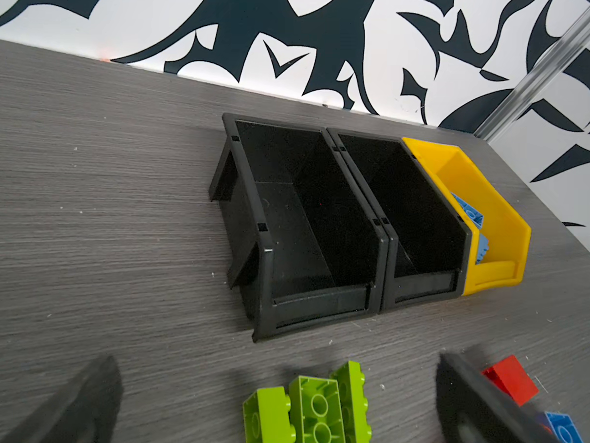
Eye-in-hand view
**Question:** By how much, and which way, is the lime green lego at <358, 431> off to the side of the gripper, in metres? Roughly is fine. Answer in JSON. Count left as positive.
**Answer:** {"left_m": -0.06}

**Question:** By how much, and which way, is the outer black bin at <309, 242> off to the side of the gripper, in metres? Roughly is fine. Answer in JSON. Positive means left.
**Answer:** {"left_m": -0.04}

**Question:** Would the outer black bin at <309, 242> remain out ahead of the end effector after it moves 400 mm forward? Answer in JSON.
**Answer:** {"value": false}

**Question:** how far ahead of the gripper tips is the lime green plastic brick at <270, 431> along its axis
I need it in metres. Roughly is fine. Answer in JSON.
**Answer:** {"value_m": 0.05}

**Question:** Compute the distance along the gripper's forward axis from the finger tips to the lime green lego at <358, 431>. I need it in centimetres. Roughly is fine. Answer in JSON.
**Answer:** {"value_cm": 6}

